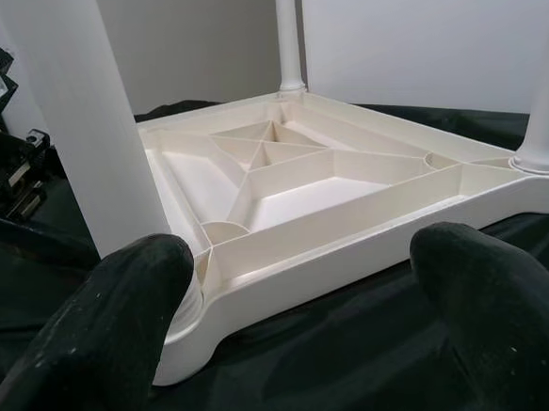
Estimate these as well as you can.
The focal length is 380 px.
1. Assess if point column 144, row 186 is at a larger distance from the camera than point column 326, row 308. Return a boolean.
False
2. In three-dimensional space, how far apart are point column 295, row 111 and point column 490, row 408? [m] A rough figure will do.
0.65 m.
3. How far would I have to move to get from point column 326, row 308 to point column 144, row 186 in a straight line? [m] A rough figure will do.
0.15 m.
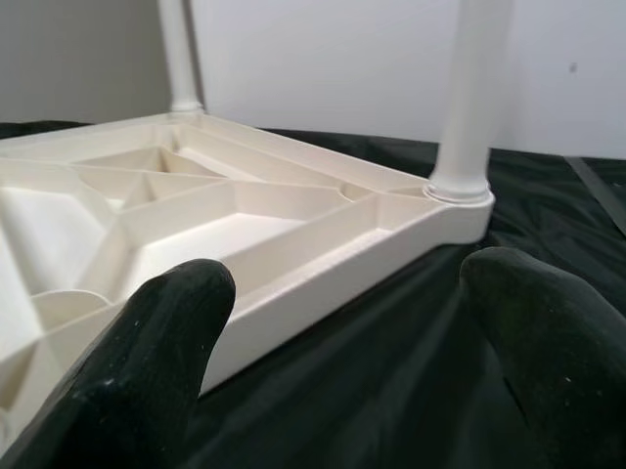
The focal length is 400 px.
4. Assess if point column 369, row 393 is at a larger distance from the camera than point column 179, row 422. Return a boolean.
True
5. In three-dimensional space, how far apart are point column 184, row 314 and point column 179, row 422? [m] A rough figure will do.
0.02 m.
6. How far would I have to move to get from point column 415, row 366 to point column 170, row 120 in a straight line? [m] A rough figure will do.
0.58 m.
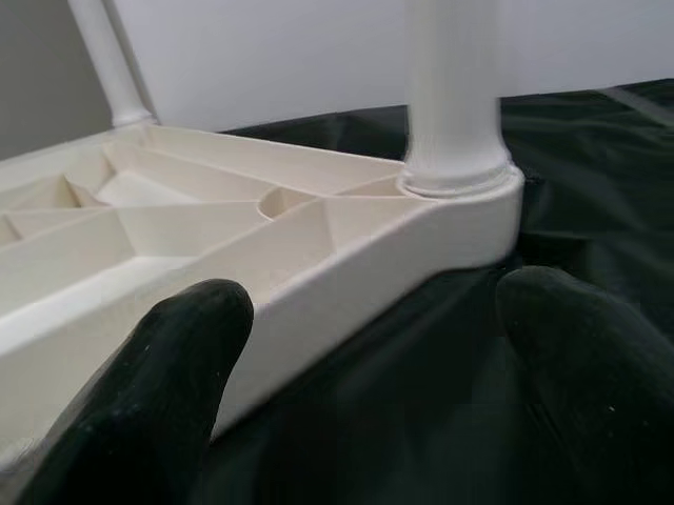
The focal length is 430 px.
7. Assess if point column 354, row 350 is at a larger distance from the camera than point column 225, row 312. Return a boolean.
True
8. In three-dimensional space, how far apart are point column 512, row 179 and point column 583, row 478? [m] A rough figure will do.
0.15 m.
9. How far would I have to move to get from point column 225, row 312 to point column 528, row 364 in a straight line? [m] A rough figure will do.
0.06 m.
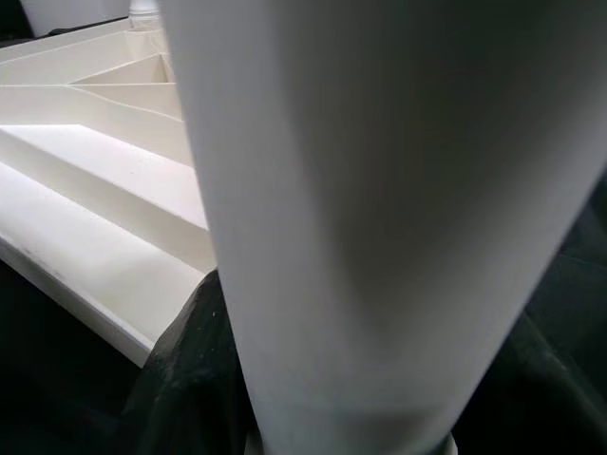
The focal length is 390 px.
10. In three-dimensional space, how far apart are point column 106, row 230 and point column 54, row 211? [m] A rough figure will do.
0.04 m.
11. How far would I have to move to get from point column 260, row 402 to point column 509, row 211 in a straight line? [m] A rough figure will do.
0.05 m.
